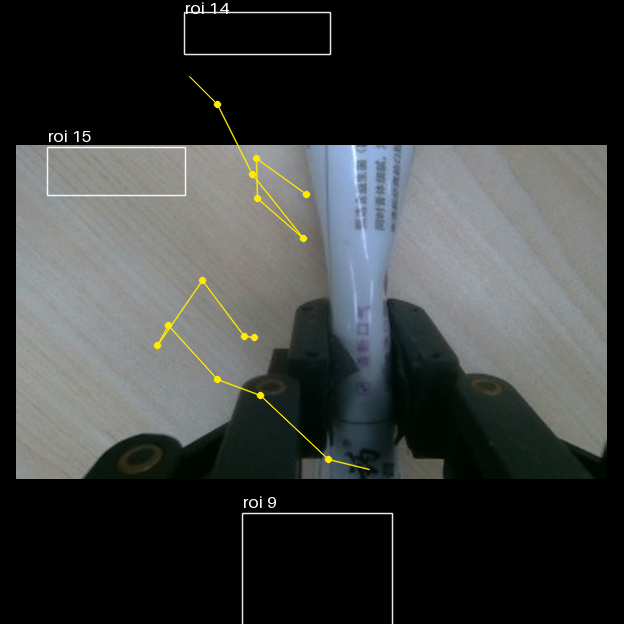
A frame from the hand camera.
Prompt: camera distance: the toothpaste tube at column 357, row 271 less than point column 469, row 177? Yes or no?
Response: Yes.

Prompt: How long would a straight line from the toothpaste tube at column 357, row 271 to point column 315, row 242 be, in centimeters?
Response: 4.2cm.

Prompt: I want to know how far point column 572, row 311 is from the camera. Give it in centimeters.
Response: 11.8cm.

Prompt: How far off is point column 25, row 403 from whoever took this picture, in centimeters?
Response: 12.8cm.

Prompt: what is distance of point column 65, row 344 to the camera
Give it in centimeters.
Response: 12.4cm.

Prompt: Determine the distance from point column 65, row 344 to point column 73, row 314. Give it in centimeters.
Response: 1.1cm.

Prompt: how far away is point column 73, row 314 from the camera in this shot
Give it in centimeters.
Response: 12.3cm.

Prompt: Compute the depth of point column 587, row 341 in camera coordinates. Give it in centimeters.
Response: 11.9cm.

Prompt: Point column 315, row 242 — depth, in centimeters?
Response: 11.7cm.

